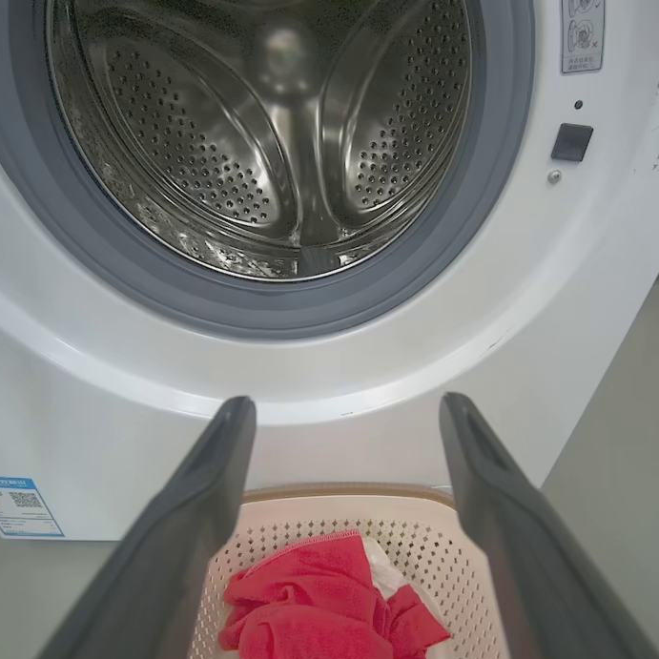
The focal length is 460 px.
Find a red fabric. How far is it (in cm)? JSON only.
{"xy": [314, 628], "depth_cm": 32.2}
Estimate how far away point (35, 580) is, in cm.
47.7
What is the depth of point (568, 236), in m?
0.327
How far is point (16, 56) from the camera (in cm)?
25.2
